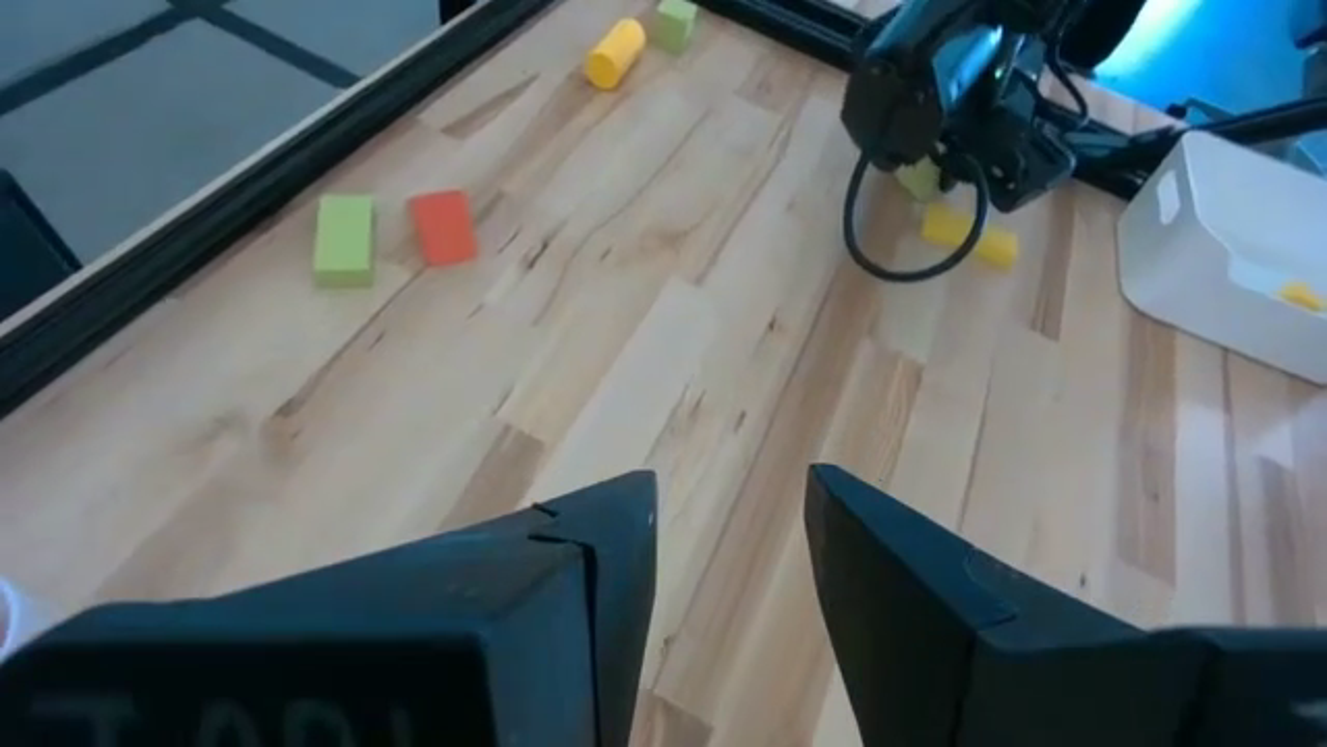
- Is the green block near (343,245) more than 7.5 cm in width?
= No
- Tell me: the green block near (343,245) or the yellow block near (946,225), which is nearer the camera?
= green block
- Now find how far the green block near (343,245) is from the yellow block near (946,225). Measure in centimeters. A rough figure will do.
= 42
